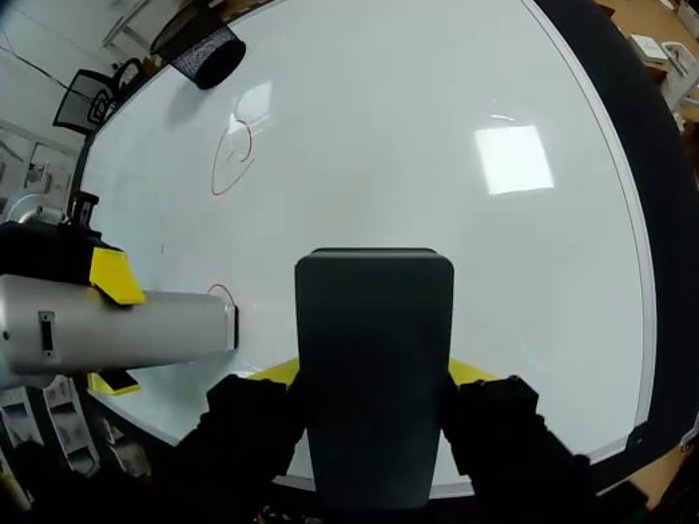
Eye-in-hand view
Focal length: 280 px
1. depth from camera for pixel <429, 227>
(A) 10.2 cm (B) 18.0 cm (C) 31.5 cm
(B)
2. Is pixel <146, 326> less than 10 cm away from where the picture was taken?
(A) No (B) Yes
(A)
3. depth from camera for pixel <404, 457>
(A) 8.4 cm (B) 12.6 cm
(A)
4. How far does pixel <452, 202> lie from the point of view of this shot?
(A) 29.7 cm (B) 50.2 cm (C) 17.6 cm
(C)
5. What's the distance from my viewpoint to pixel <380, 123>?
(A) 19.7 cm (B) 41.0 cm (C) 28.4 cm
(A)
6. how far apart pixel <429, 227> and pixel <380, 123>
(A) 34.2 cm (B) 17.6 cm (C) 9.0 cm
(C)
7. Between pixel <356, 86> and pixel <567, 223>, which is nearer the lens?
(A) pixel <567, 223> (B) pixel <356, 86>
(A)
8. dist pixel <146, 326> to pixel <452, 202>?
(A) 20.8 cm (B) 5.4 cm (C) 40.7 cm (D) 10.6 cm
(A)
